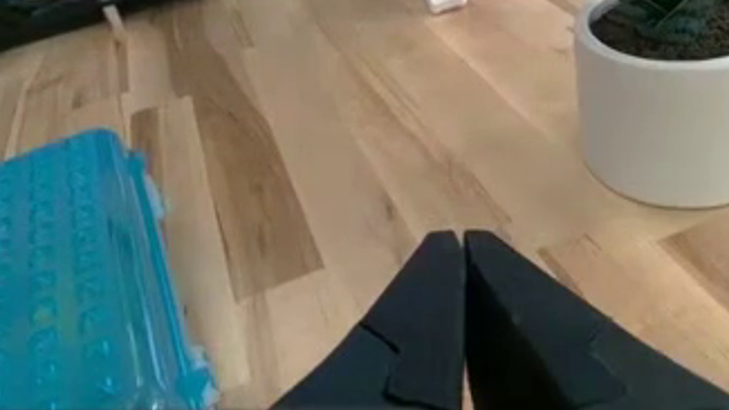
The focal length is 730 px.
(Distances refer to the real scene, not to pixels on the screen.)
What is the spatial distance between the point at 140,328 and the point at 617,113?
21.1 centimetres

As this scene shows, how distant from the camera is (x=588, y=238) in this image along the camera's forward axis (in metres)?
0.319

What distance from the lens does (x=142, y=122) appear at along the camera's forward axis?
50.4 cm

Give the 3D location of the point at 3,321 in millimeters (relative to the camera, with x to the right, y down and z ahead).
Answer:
(-124, 39, 259)

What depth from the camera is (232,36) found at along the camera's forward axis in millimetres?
591

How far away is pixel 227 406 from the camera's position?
0.291 m

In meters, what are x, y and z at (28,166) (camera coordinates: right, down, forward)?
(-0.157, -0.019, 0.346)

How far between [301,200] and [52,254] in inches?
5.39

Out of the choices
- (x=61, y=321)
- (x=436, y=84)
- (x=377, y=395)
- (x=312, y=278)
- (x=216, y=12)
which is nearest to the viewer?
(x=377, y=395)

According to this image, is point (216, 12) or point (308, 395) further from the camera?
point (216, 12)

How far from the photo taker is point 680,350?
0.264 metres

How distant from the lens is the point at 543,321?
0.075 meters

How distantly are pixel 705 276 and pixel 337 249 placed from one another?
6.40 inches

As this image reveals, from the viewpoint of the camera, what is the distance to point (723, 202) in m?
0.314

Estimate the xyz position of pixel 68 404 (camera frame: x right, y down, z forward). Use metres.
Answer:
(-0.087, 0.058, 0.223)

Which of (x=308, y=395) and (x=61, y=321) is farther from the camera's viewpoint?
(x=61, y=321)

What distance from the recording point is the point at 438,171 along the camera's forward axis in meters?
0.383

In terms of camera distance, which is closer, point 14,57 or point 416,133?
point 416,133

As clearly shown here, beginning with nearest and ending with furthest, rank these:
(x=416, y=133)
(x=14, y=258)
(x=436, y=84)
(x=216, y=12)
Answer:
(x=14, y=258) → (x=416, y=133) → (x=436, y=84) → (x=216, y=12)

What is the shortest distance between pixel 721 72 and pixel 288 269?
0.207 metres

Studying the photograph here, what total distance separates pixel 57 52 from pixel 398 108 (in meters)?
0.367

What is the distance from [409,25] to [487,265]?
1.524 ft

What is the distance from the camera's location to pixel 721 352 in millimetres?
259
